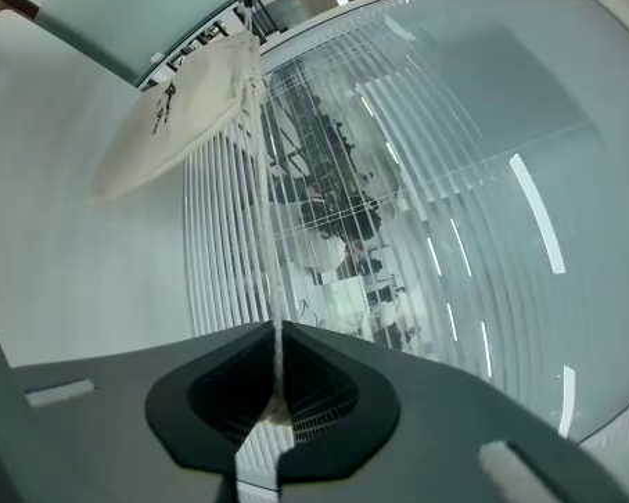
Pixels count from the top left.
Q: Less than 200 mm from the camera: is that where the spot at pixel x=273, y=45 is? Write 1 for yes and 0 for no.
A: 0
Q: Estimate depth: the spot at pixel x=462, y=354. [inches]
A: 11.4
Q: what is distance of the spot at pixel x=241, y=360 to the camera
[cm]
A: 7.4
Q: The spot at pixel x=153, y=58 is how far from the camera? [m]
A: 0.544
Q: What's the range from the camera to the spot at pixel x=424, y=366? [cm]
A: 7.6
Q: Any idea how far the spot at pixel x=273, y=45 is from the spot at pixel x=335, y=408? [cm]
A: 63.9
